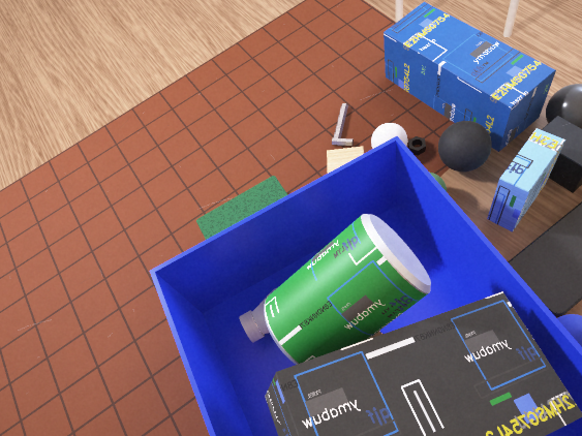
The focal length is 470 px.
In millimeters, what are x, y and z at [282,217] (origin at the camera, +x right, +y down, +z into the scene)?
(-8, 0, 451)

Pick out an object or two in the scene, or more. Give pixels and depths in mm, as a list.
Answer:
- ball [464,146]: 502 mm
- can [345,291]: 320 mm
- box [422,398]: 293 mm

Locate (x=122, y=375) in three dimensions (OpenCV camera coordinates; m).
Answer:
(-0.182, 0.171, 0.508)

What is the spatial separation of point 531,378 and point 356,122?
0.39m

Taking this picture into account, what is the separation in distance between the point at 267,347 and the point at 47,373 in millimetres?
256

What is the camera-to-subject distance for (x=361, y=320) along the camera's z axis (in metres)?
0.32

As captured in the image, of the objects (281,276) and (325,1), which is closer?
(281,276)

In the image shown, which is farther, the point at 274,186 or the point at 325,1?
the point at 325,1

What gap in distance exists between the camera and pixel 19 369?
53.8cm

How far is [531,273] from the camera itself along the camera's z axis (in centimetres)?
46.3

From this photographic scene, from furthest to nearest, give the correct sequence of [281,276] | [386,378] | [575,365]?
[281,276] > [575,365] > [386,378]

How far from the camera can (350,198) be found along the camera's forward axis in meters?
0.48

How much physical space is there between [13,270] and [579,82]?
5.488 feet

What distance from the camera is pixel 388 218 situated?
0.53 metres

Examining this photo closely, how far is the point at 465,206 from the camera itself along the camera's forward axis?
0.52 m

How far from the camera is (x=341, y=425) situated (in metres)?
0.28

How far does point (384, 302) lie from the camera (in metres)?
0.32

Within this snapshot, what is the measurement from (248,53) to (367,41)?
0.592ft
